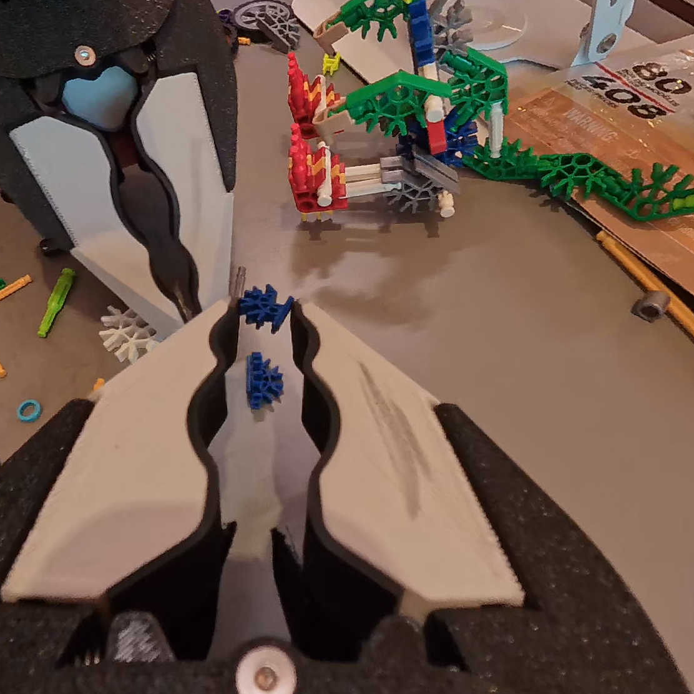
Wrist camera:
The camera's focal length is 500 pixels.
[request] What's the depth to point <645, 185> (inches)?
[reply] 9.6 in
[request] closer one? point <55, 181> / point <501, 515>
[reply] point <501, 515>
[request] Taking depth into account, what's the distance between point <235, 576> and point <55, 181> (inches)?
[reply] 5.8 in
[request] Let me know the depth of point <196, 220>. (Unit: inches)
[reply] 7.1 in
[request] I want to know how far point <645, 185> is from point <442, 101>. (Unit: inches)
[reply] 4.3 in
